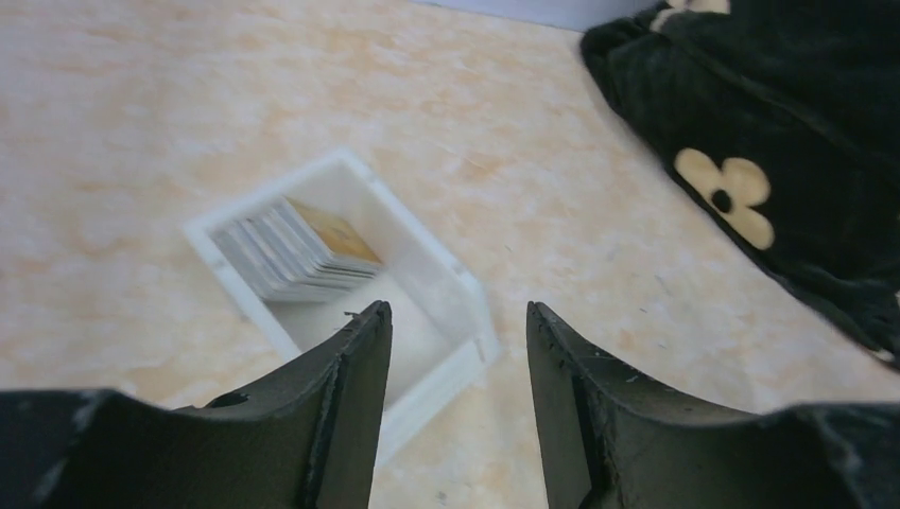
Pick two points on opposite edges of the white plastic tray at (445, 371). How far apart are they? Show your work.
Actual size ≈ 11.6 cm
Edge pixels: (277, 350), (419, 224)
Size in the image = sqrt((419 - 277)^2 + (350 - 224)^2) = 190 px
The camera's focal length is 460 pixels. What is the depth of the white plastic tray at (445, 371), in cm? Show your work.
Distance from the camera = focal length * actual size / size in the image = 460 * 11.6 / 190 = 28.1 cm
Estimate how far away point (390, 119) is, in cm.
44.9
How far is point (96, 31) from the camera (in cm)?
42.2
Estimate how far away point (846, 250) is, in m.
0.415
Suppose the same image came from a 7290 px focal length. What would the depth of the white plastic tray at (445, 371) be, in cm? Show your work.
Distance from the camera = focal length * actual size / size in the image = 7290 * 11.6 / 190 = 445.1 cm
